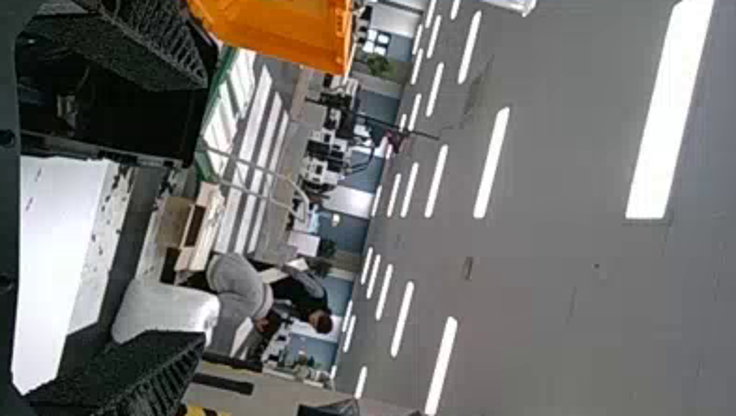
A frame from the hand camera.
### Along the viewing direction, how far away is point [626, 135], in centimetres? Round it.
253 cm

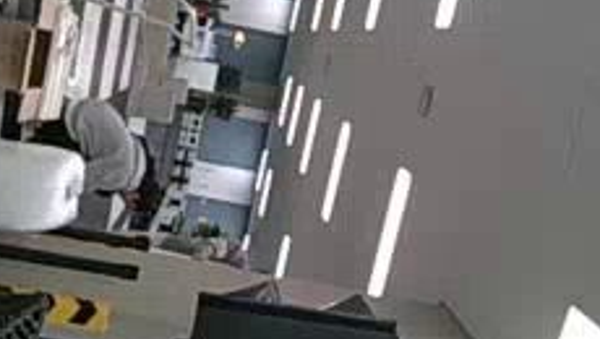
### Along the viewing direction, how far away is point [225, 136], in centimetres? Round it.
1213 cm

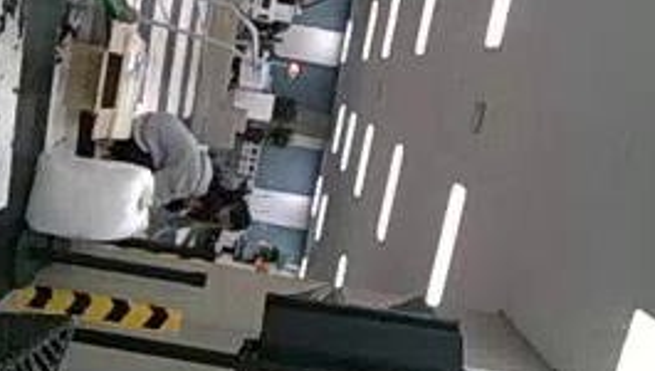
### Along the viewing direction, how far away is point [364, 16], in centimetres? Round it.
1163 cm

